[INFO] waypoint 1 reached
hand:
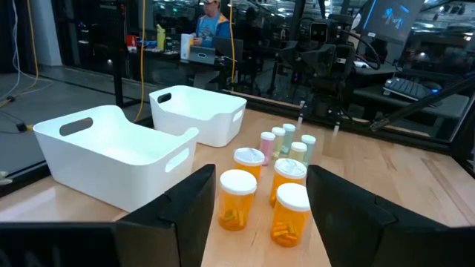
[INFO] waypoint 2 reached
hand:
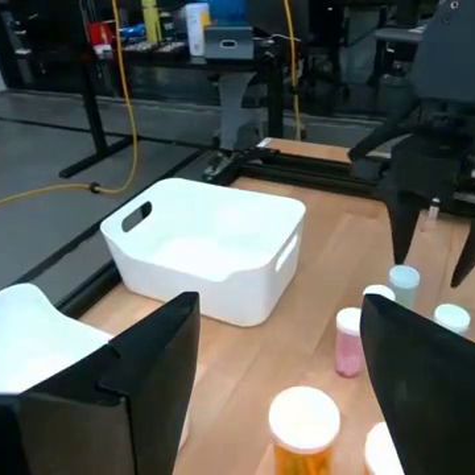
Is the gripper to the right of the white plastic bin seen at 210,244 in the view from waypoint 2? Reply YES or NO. YES
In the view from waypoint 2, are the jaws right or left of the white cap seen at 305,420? left
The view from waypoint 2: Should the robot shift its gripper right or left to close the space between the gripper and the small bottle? right
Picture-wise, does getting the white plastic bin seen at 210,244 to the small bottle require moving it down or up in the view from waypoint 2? down
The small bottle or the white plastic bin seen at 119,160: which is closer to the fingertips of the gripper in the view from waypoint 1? white plastic bin
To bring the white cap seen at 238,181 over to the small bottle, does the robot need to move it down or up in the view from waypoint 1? up
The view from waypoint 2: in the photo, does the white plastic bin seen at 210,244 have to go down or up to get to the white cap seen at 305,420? down
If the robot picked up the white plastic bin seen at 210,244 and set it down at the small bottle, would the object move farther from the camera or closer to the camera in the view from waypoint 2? closer
